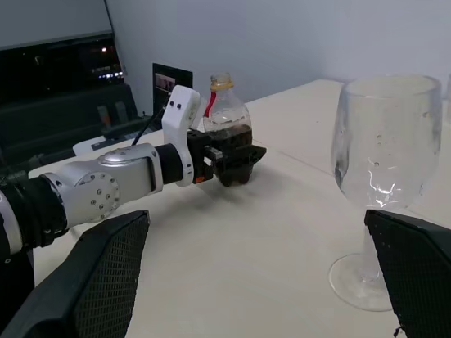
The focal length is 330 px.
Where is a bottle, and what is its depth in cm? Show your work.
Position in the image: (226, 120)
Edge pixels: (216, 75), (241, 182)
Apparent size = √((241 - 216)² + (182 - 75)²) = 110 px
Actual size ≈ 14.5 cm
Depth = focal length · actual size / apparent size = 330 · 14.5 / 110 = 43.5 cm
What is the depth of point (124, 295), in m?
0.081
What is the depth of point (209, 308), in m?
0.286
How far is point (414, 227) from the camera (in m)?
0.081
